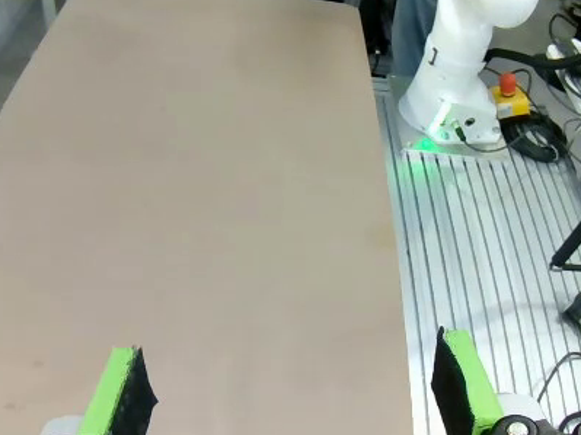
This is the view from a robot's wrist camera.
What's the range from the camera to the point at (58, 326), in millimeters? 545
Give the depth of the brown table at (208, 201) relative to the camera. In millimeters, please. 688
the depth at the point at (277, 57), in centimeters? 90.5
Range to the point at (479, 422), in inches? 3.8
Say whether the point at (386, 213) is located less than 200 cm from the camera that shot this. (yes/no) yes
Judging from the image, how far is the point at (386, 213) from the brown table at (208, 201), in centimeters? 24.3
